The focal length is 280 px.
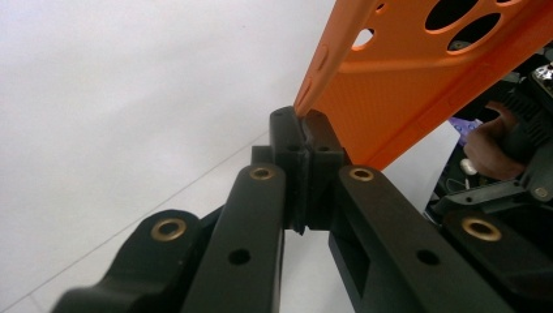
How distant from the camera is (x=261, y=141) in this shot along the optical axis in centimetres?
28.4

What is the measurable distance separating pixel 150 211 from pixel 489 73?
21.9cm

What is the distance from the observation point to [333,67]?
9.2 cm

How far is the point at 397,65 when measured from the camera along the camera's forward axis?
0.384 ft

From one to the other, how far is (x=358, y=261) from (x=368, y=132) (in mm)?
105

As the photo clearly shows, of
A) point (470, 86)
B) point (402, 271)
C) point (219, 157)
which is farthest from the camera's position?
point (219, 157)

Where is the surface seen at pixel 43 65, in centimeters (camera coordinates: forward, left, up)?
(21.3, 17.6, 6.9)

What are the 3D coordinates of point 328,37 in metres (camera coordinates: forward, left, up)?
(0.094, -0.018, 0.039)

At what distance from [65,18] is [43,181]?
0.147 meters

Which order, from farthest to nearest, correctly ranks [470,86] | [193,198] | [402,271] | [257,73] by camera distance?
[257,73] > [193,198] > [470,86] > [402,271]

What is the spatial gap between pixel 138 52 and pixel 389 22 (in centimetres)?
23.5

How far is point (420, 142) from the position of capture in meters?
0.428

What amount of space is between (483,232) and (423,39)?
0.254ft

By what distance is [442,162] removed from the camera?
43.6 cm

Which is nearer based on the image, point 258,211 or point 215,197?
point 258,211

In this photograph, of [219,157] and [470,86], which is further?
[219,157]

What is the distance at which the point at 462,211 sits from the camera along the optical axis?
0.066 meters

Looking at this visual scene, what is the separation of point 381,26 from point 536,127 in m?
0.151

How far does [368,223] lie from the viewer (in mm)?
60

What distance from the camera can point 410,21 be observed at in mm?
100

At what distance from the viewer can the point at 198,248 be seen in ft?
0.204

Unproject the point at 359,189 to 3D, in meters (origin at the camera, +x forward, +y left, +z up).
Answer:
(0.072, -0.022, -0.009)

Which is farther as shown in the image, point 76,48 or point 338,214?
point 76,48
